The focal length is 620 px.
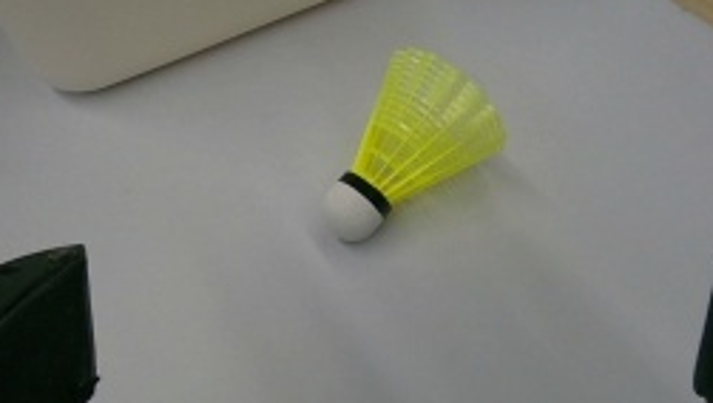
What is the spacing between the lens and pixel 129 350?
241mm

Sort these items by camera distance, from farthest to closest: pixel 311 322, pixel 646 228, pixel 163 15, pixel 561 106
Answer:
1. pixel 561 106
2. pixel 163 15
3. pixel 646 228
4. pixel 311 322

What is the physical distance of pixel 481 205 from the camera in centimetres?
28.7

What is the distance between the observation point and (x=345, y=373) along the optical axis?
0.237 meters

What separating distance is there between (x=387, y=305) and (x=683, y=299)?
12.2 centimetres

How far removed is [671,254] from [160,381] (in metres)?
0.221

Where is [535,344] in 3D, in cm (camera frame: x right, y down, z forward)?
(7.0, 5.7, 24.5)

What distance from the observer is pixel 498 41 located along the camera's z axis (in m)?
0.356

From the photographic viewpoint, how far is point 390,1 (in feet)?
1.231

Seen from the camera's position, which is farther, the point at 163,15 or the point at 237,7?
the point at 237,7

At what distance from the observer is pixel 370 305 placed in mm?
254

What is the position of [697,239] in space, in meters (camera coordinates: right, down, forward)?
(0.150, 0.017, 0.276)

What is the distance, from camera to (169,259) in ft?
0.874

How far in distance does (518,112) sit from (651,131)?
0.066 m

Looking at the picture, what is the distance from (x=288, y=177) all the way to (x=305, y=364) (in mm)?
94

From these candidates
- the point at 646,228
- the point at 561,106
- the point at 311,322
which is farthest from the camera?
the point at 561,106

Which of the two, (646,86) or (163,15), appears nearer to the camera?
(163,15)

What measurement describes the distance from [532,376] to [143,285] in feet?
0.533

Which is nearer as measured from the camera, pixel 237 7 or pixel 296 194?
pixel 296 194

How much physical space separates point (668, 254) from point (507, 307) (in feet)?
0.258

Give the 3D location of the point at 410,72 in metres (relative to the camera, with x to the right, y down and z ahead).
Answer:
(0.022, -0.054, 0.262)

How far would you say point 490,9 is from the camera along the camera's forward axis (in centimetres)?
37.2

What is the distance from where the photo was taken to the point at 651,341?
0.246 m
